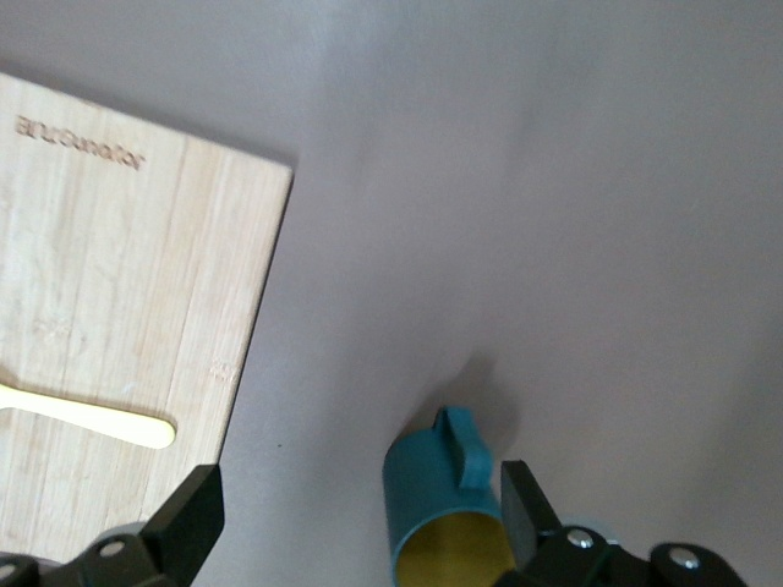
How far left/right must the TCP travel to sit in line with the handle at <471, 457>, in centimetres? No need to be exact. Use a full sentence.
The off-center distance of the handle at <471, 457> from the gripper centerline is 6 cm right.
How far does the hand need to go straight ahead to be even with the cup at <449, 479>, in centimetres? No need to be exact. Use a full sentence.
The approach depth from the fingertips to the cup at <449, 479> is about 12 cm.
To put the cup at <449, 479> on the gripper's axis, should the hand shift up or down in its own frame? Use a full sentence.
In the end effector's frame, pointing straight at the cup at <449, 479> requires the gripper to move down.
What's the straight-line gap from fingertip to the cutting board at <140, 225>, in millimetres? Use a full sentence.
Measured from the fingertips, the cutting board at <140, 225> is 213 mm away.
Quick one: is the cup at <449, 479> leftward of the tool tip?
No.
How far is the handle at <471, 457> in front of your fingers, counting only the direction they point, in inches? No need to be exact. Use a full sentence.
Looking down the gripper's axis, the fingertips are behind the handle at <471, 457> by 4 in.
